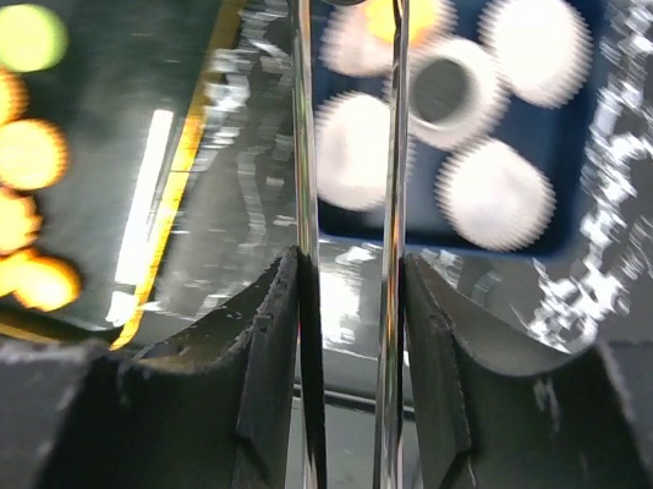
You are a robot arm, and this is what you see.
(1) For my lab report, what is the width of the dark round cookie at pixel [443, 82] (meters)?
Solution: 0.050 meters
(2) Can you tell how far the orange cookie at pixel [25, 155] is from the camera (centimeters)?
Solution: 32.8 centimeters
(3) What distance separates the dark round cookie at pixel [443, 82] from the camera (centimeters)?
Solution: 34.4 centimeters
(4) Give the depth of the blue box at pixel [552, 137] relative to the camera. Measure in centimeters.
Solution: 35.9 centimeters
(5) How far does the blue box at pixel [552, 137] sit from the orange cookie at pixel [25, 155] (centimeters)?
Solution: 37.8 centimeters
